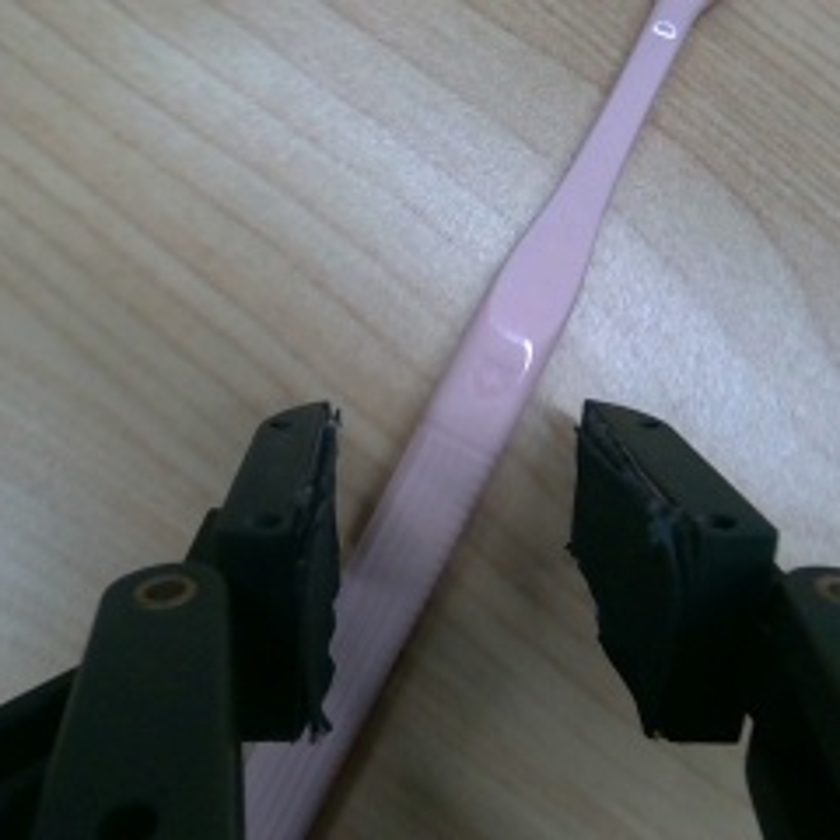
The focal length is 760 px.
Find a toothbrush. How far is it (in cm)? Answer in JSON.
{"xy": [512, 334], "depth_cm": 11.5}
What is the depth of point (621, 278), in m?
0.115
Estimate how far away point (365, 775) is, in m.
0.118
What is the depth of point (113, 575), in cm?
12.0
